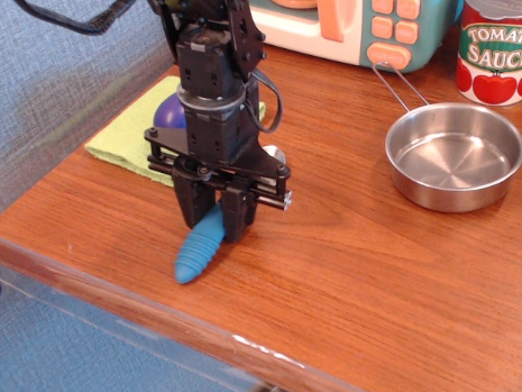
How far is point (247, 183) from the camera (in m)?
0.434
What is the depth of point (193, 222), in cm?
46.6
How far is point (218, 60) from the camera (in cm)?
37.8
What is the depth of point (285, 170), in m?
0.425
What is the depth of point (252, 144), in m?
0.443
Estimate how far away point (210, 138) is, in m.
0.415
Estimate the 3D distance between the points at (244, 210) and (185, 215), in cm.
4.9
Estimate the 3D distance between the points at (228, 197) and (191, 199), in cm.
3.2
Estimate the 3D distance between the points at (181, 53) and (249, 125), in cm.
7.2
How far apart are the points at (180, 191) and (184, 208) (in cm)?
1.4
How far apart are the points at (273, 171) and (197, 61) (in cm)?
8.1
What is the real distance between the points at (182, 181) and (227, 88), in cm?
8.0
